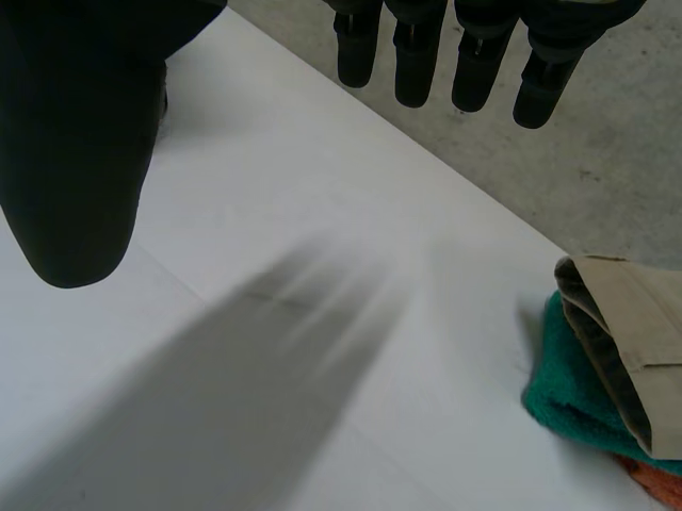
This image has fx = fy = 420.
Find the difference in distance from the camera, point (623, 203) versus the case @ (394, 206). I don't see any case in this image.
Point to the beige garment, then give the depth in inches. (629, 331), 10.9 in
